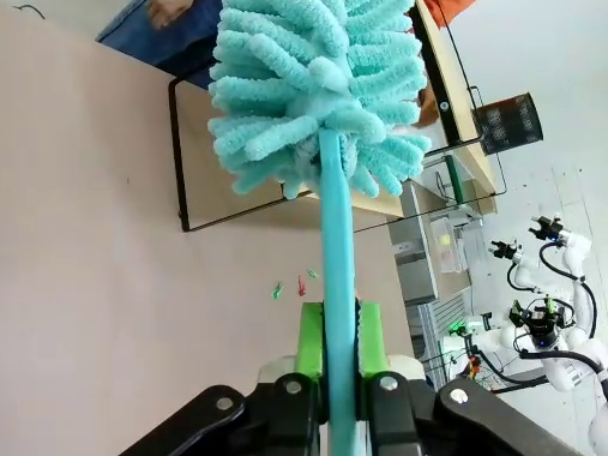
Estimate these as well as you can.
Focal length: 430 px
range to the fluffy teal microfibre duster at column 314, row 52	135 mm.
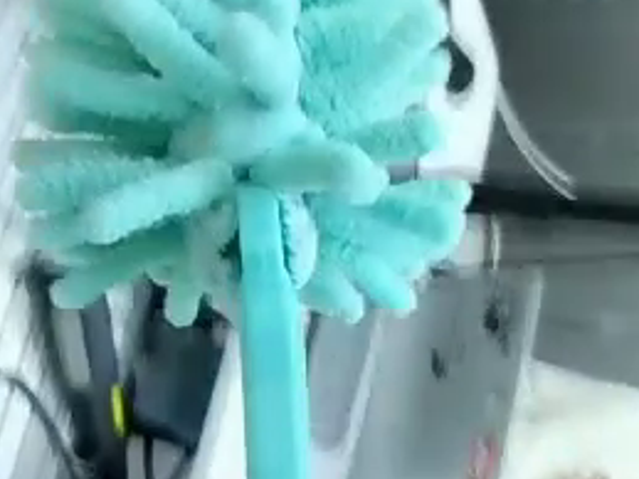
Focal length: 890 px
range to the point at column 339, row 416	896 mm.
